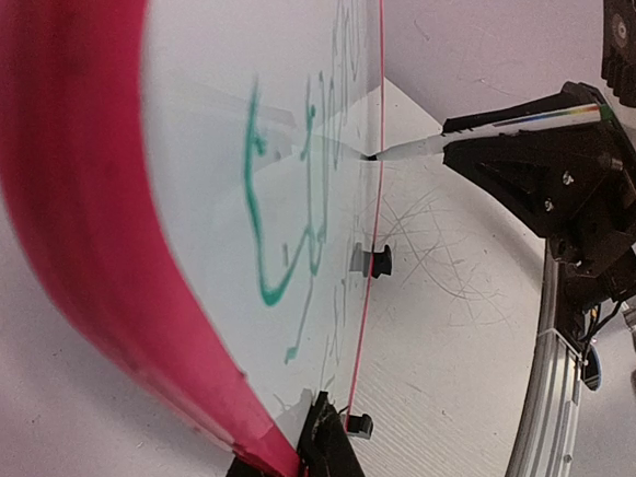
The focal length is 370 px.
<question>What is the distance between the camera and the surface at (428,419)? Roughly is fine. Spell it out.</question>
<answer>three hundred millimetres</answer>
<question>Need depth of the surface at (478,365) from the camera. Roughly is fine. Spell it out.</question>
<answer>three hundred sixty-three millimetres</answer>
<question>Is it the case that the surface at (490,83) is closer to the camera than the surface at (581,7)?</question>
<answer>no</answer>
<question>How far apart, point to point, are the surface at (385,216) and the surface at (382,131)? Roughly is fine. Spell it out.</question>
<answer>one hundred sixty-seven millimetres</answer>
<question>In this picture, how far from the camera is the surface at (382,131)? Roughly is fine. Spell it out.</question>
<answer>five hundred twenty-three millimetres</answer>
<question>Does the surface at (385,216) appear deeper in the image than the surface at (390,320)?</question>
<answer>yes</answer>
